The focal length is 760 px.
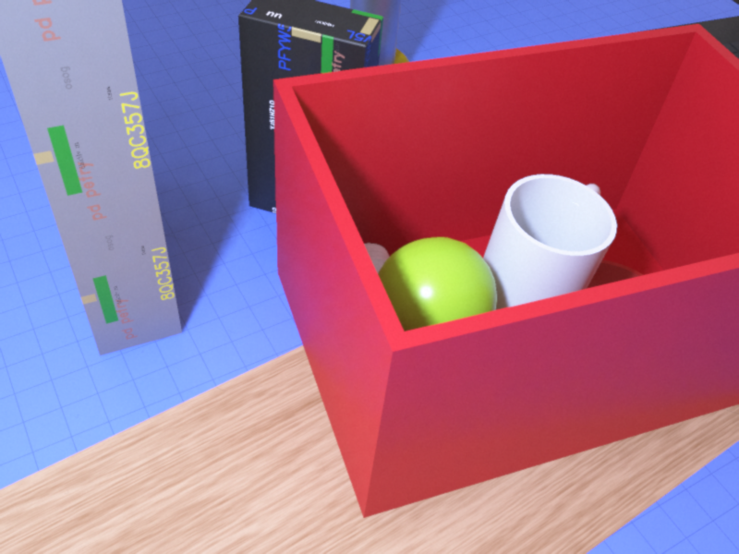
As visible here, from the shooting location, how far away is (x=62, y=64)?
0.347 m

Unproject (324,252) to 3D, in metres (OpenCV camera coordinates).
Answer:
(-0.024, -0.013, 0.403)

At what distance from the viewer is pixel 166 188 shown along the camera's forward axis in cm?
61.7

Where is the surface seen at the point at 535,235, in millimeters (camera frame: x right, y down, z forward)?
(112, -28, 512)

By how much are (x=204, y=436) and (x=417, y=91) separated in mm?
253

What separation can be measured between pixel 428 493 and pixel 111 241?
0.238 metres

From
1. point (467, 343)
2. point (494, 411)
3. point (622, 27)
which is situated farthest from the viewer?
point (622, 27)

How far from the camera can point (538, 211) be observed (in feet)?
1.624

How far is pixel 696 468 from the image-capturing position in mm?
486

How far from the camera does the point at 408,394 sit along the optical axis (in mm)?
352

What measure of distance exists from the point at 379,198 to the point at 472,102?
9.3 cm

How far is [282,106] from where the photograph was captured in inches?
16.96

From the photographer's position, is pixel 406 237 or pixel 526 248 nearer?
pixel 526 248

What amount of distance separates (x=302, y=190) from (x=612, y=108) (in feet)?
0.832

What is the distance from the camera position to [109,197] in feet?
1.355

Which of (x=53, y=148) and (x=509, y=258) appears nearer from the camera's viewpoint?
(x=53, y=148)

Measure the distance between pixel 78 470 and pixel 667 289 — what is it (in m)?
0.347

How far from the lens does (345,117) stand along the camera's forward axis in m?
0.467

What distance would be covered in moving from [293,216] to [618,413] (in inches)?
9.10

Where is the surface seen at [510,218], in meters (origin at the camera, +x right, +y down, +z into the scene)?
(0.083, -0.034, 0.444)

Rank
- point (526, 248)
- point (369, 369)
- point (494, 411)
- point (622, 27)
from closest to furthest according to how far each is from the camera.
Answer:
point (369, 369)
point (494, 411)
point (526, 248)
point (622, 27)

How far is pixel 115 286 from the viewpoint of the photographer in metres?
0.465

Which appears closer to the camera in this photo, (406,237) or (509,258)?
(509,258)
